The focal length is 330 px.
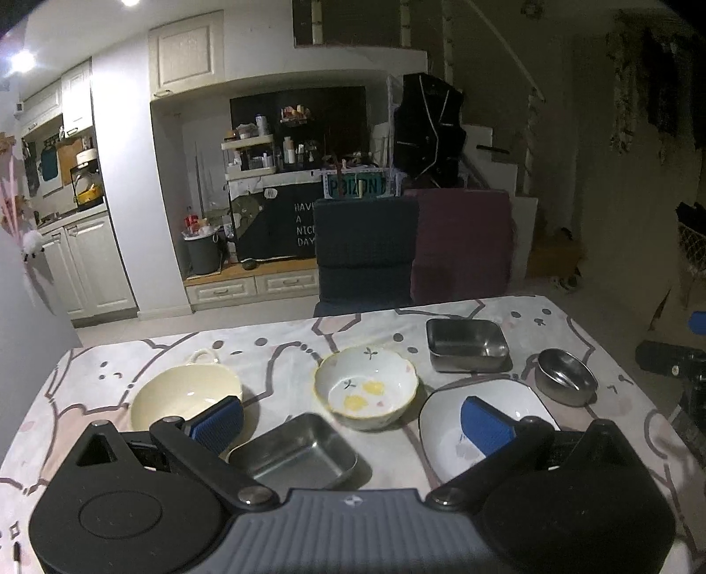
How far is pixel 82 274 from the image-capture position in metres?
1.89

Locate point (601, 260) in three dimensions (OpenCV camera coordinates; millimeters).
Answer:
(2190, -550, 2257)

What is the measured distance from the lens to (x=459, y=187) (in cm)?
198.0

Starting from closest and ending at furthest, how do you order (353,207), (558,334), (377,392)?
1. (377,392)
2. (558,334)
3. (353,207)

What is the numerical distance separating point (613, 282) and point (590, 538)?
304.6 centimetres

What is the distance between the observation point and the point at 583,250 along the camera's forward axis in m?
2.48

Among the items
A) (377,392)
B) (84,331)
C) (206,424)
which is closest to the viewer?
(206,424)

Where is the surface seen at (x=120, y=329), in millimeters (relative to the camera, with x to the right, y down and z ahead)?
(-1752, 48, 2053)

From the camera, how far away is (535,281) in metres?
2.42

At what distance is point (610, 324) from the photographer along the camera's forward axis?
6.162ft

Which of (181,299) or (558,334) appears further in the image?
(181,299)

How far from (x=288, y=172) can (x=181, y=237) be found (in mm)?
882

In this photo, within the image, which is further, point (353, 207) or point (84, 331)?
point (84, 331)

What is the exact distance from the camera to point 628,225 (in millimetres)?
1844

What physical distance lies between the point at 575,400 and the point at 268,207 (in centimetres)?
201.2

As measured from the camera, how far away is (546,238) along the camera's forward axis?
8.638ft

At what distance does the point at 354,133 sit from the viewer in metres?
2.12

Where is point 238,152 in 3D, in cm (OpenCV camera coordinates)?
(-74.2, -111.1, 185.9)

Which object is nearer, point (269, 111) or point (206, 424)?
point (206, 424)

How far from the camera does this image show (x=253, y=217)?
79.70 inches

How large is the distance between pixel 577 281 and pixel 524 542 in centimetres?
314.4

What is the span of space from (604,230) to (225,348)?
117.29 inches

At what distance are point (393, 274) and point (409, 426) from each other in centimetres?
94.4
